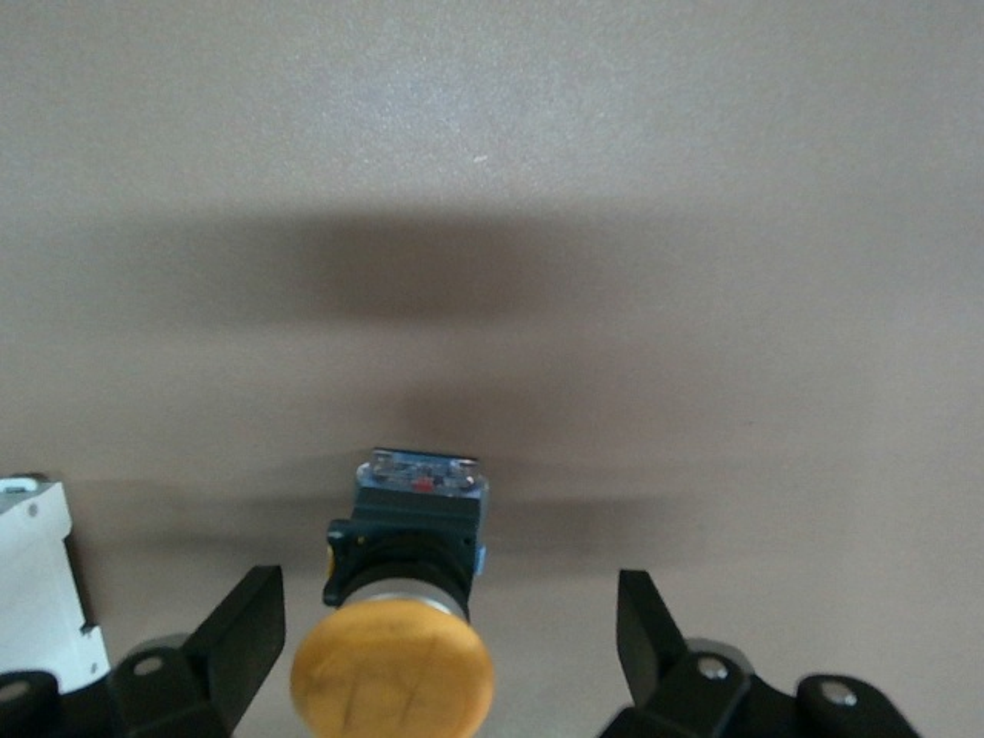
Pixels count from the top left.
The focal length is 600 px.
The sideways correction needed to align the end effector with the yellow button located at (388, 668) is 1.0 cm to the left.
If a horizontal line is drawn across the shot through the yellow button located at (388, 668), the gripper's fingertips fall above it.
